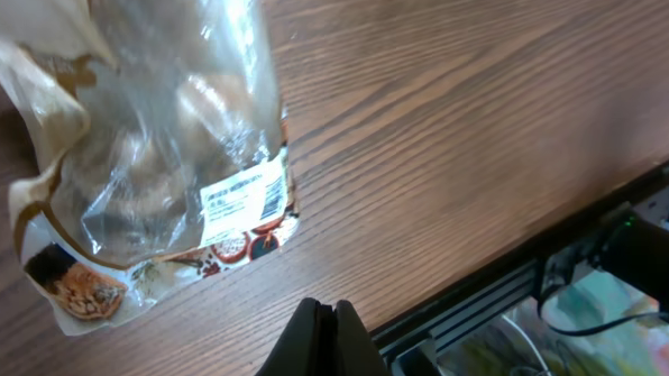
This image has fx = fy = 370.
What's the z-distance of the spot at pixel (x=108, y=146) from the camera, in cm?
approximately 12.3 cm
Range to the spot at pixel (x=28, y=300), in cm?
approximately 17.4 cm
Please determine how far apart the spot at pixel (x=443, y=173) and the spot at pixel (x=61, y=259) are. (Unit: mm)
approximately 230 mm
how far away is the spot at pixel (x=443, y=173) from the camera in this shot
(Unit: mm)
approximately 268 mm
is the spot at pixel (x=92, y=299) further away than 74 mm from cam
yes
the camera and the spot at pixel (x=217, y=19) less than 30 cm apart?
yes
